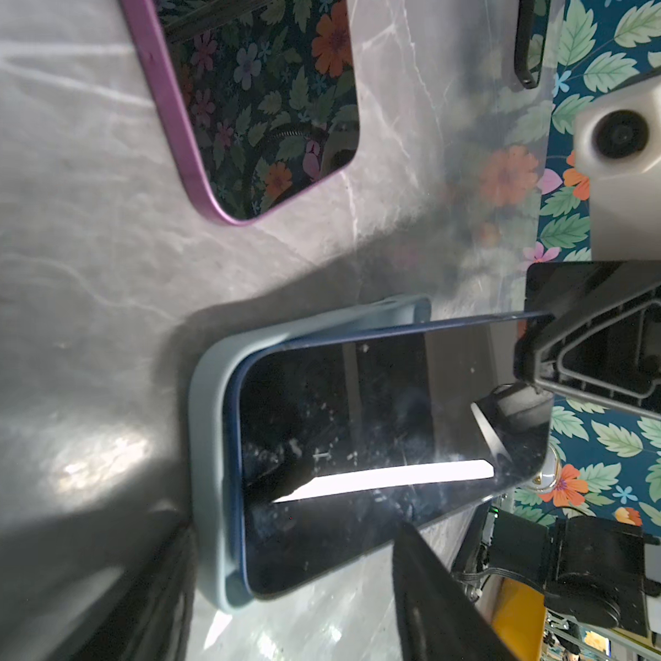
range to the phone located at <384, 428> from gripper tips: 4 cm.
